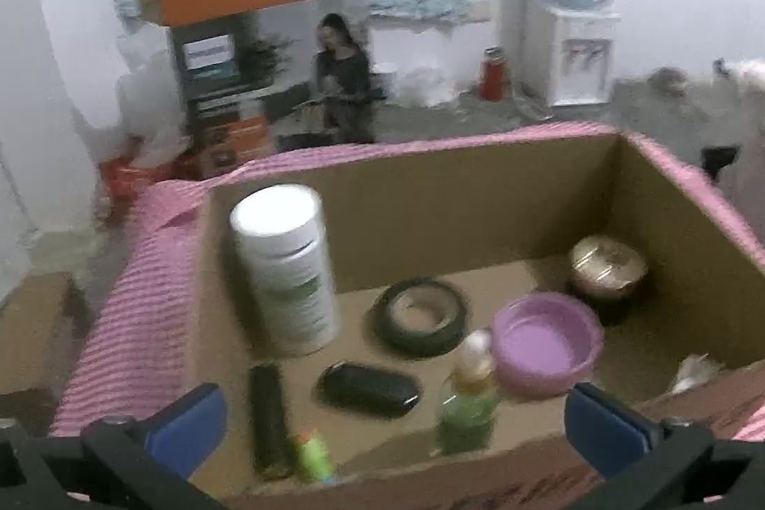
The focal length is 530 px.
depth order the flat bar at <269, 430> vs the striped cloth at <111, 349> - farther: striped cloth
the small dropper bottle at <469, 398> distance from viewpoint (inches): 9.7
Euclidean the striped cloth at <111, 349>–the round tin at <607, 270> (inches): 14.3
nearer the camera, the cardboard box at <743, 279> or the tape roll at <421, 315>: cardboard box
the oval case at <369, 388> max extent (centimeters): 6.3
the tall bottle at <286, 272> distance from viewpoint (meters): 0.302
